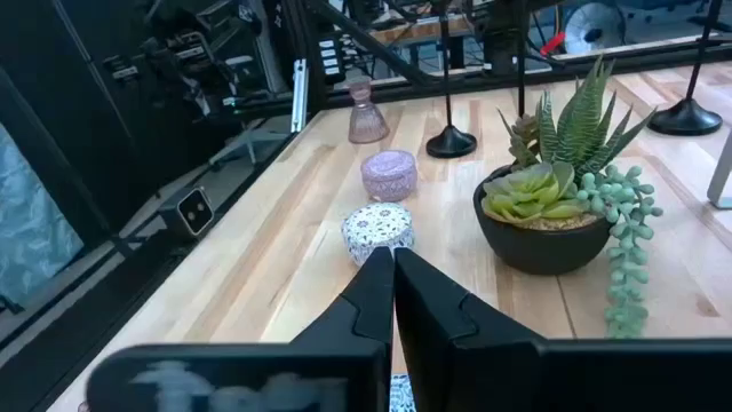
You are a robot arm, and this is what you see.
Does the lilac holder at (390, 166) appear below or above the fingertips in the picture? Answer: above
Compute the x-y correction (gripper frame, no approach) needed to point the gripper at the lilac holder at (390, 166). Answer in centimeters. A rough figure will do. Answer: right: 2 centimeters; down: 5 centimeters
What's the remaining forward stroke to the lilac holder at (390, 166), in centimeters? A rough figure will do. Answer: around 30 centimeters
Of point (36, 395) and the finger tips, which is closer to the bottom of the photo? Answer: point (36, 395)
